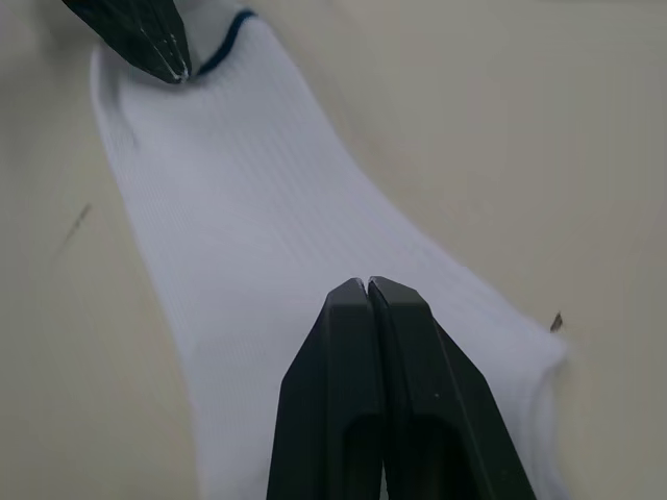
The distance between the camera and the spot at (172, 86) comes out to 15.8 centimetres.
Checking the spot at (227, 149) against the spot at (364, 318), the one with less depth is the spot at (364, 318).
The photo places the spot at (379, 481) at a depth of 6.1 centimetres.
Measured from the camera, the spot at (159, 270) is 12.6 centimetres away.
